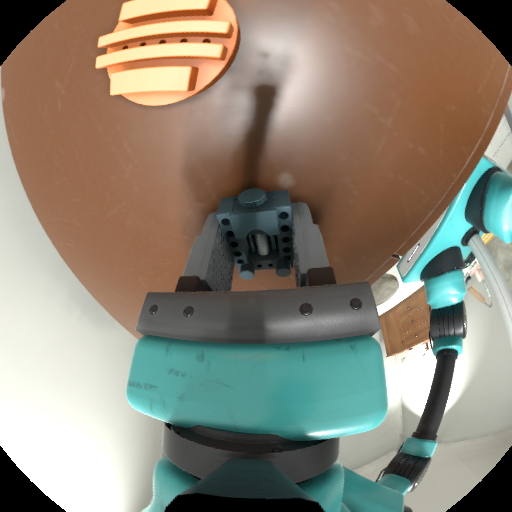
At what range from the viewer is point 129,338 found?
733 millimetres

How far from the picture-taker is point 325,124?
0.254ft

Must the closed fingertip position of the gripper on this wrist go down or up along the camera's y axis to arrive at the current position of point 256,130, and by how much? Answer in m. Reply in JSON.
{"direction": "up", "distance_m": 0.045}

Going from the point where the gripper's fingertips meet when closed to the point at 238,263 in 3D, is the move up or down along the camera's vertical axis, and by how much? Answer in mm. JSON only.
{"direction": "down", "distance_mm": 24}

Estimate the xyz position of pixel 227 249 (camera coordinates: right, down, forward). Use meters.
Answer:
(-0.018, -0.004, 0.123)

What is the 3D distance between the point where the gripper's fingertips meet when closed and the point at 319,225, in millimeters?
42

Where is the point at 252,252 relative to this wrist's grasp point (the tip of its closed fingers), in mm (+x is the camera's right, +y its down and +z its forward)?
(-6, 16, 10)

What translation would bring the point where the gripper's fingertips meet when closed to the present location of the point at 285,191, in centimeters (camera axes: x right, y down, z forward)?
(1.4, -1.9, -2.2)

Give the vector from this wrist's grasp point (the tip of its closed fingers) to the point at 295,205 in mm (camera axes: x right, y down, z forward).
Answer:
(20, -11, -20)

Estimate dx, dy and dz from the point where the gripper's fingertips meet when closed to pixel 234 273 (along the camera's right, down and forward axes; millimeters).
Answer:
(-23, 35, 50)

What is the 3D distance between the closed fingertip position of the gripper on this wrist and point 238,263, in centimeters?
3.0

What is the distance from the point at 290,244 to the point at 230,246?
0.039 m

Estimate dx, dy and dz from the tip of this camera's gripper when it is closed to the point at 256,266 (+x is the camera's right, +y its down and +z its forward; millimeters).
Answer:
(-3, 26, 9)

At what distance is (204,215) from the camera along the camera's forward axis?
0.128 meters

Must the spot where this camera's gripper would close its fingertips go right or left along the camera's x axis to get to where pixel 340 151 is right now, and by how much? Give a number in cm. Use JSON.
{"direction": "right", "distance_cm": 4.3}

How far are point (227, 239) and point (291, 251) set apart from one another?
1.67 inches

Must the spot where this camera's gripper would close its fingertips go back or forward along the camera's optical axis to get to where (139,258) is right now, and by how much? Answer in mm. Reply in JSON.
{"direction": "forward", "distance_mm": 39}

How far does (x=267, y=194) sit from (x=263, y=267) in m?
0.054

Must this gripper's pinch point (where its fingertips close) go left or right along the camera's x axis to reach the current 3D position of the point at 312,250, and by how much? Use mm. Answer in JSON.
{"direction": "right", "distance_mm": 23}

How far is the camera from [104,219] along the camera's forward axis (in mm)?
129
